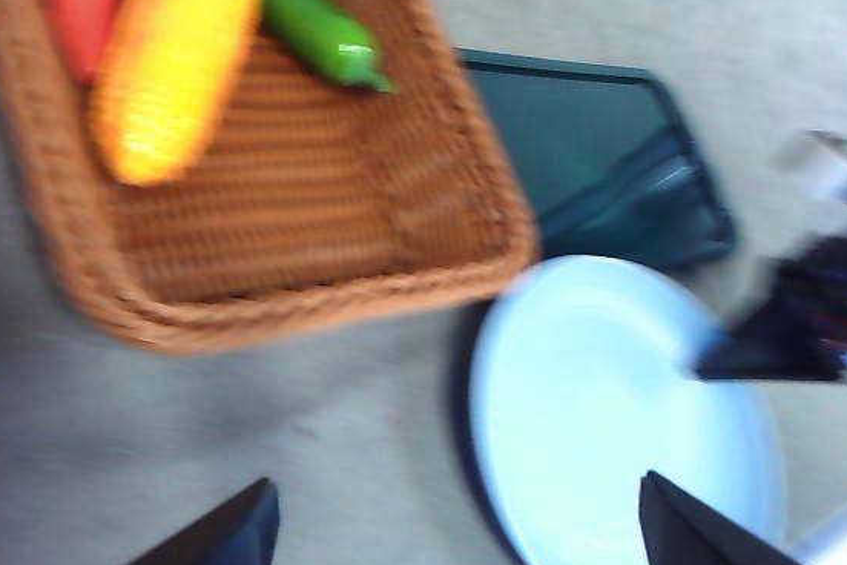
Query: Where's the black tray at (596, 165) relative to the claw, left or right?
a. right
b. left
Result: a
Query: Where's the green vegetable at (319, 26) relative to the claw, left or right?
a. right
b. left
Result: b
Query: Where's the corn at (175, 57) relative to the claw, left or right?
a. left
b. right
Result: a
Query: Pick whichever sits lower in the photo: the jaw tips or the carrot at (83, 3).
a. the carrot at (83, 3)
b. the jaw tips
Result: b
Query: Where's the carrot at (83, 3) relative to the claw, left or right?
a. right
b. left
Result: b
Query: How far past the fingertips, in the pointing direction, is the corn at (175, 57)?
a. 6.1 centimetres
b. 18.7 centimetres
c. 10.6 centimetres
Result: b
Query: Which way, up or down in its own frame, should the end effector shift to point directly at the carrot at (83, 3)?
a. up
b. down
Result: a
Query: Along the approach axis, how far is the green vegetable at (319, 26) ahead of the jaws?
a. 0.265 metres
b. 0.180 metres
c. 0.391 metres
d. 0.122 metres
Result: a
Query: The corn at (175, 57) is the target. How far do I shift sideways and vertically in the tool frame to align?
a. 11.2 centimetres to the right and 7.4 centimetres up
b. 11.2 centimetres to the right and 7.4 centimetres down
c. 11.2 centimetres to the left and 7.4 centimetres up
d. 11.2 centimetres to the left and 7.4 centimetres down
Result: c
